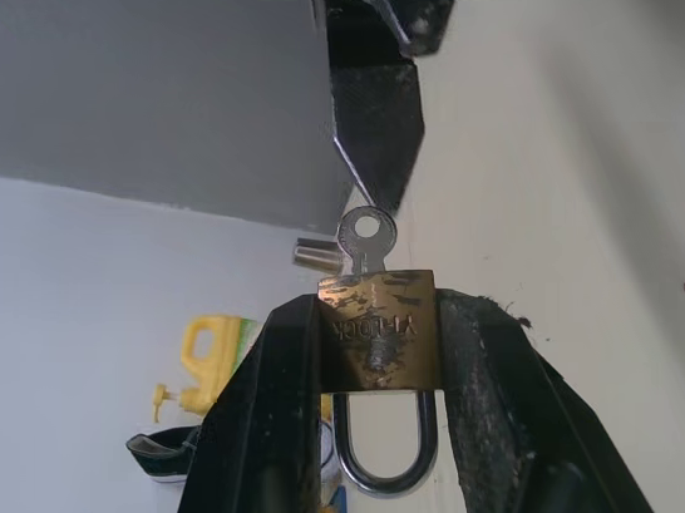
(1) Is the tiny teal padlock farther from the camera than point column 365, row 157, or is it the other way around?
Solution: not in frame
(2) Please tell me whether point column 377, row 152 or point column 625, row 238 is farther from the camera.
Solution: point column 625, row 238
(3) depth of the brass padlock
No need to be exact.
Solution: 92 millimetres
